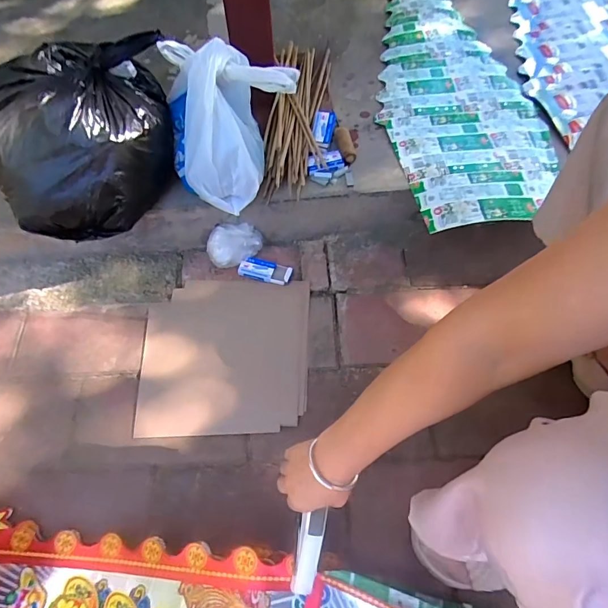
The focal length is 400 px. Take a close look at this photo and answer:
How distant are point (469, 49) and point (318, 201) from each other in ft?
1.660

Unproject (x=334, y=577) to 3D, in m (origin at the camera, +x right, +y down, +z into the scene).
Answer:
(0.038, 0.352, 0.510)

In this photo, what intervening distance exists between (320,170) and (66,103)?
413mm

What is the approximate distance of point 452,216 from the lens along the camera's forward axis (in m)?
0.686

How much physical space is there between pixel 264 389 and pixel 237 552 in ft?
0.796

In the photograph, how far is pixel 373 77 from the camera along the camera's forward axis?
872 mm

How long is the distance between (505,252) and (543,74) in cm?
39.1

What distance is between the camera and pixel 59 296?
0.770 m

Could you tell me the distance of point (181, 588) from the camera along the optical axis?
52.2 centimetres

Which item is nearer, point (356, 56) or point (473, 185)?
point (473, 185)

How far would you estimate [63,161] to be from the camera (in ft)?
1.905

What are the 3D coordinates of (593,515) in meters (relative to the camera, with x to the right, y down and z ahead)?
(0.157, 0.115, 0.221)

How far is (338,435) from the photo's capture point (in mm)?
399

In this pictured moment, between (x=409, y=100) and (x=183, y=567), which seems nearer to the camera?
(x=183, y=567)

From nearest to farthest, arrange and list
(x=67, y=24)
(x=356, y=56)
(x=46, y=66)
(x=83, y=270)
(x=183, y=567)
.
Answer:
(x=183, y=567) < (x=46, y=66) < (x=83, y=270) < (x=356, y=56) < (x=67, y=24)

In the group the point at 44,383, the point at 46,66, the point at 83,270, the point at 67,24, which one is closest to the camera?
the point at 46,66

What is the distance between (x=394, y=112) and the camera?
0.812m

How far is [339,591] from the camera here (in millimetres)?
504

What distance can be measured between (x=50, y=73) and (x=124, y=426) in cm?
57.2

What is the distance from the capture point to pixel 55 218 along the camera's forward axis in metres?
0.628

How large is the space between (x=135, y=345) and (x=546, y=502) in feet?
2.155

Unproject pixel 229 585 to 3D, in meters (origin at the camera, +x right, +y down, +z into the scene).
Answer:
(-0.098, 0.366, 0.509)

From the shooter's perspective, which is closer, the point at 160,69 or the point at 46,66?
the point at 46,66
